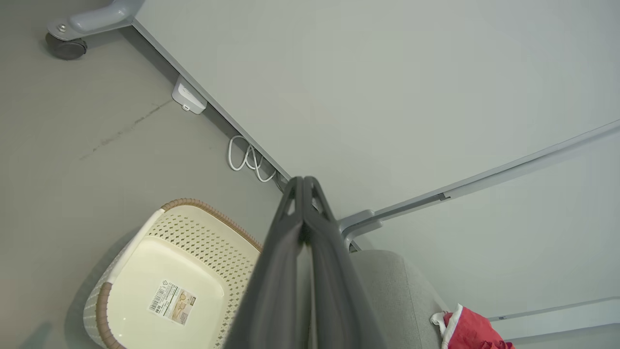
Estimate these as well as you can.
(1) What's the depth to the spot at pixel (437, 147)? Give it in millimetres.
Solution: ~706 mm.
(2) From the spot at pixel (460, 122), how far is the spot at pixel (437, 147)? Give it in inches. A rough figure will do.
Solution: ~4 in.
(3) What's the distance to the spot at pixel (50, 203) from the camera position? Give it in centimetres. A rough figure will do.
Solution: ~36 cm.
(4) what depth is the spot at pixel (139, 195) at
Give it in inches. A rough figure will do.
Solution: ~19 in.
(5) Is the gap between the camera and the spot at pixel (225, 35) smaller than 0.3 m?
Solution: No.
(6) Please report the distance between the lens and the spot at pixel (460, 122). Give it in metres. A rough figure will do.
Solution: ~0.65 m.
